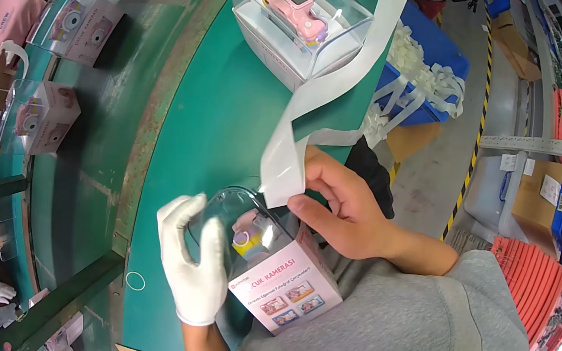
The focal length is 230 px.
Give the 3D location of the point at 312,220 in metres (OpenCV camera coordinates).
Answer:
(0.029, 0.040, 0.201)

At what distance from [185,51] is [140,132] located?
165 millimetres

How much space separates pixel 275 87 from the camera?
344 mm

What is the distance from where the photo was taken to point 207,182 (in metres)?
0.355

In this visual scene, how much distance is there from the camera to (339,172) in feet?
0.633

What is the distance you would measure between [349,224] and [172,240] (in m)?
0.165

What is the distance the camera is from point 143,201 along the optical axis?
35.7 centimetres

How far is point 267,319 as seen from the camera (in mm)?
227

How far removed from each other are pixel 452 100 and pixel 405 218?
0.723 m

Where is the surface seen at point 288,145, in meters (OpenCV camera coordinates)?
(0.007, -0.025, 0.190)

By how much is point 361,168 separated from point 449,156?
1173 millimetres

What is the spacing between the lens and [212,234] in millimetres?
211

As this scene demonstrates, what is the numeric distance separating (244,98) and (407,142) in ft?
3.626

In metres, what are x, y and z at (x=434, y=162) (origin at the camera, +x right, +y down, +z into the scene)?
(0.926, -0.099, 1.162)

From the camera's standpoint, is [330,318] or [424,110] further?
[424,110]

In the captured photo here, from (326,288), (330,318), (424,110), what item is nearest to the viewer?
(330,318)

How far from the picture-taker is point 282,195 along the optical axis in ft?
0.642

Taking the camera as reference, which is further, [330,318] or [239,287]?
[239,287]

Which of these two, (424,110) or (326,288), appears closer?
(326,288)

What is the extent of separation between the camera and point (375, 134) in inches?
41.35

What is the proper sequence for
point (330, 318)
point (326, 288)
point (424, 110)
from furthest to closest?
1. point (424, 110)
2. point (326, 288)
3. point (330, 318)

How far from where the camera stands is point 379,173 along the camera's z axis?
0.462 meters

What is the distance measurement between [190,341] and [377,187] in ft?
1.402
